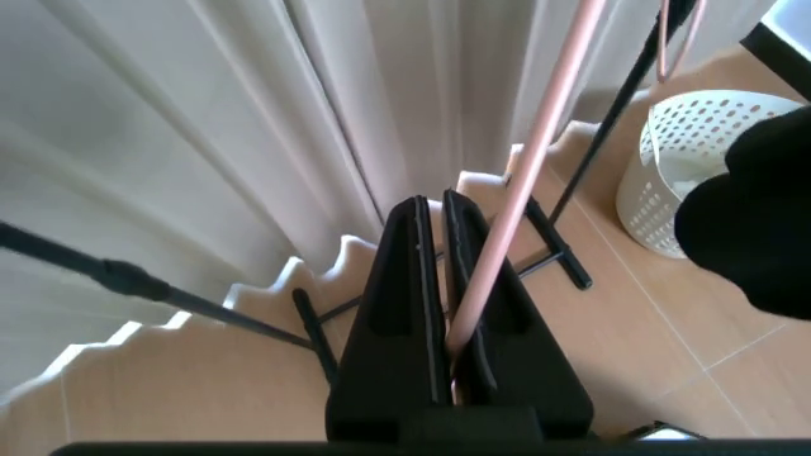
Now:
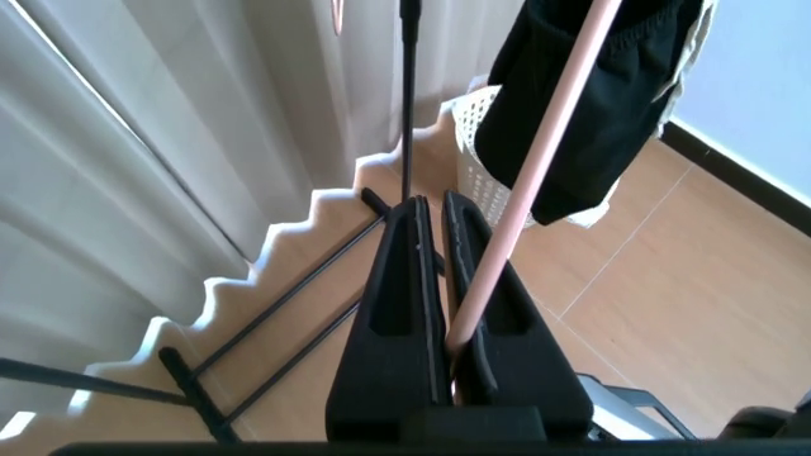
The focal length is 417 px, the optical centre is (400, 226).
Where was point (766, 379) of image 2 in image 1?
out of view
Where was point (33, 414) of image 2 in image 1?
[188, 315]
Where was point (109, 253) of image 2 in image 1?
[278, 203]
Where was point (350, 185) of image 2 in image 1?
[501, 172]
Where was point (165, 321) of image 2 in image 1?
[300, 263]
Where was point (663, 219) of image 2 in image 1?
out of view
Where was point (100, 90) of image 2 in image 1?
[315, 56]
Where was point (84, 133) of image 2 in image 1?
[288, 94]
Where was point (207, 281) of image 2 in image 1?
[344, 237]
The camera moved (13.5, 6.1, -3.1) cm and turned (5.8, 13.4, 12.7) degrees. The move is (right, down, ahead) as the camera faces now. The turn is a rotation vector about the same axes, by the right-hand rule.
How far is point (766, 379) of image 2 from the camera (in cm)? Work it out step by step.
In image 1: out of view, so can't triangulate
Depth ≈ 109.3 cm
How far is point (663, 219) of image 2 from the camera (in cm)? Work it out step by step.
In image 1: out of view, so can't triangulate
Depth ≈ 134.1 cm
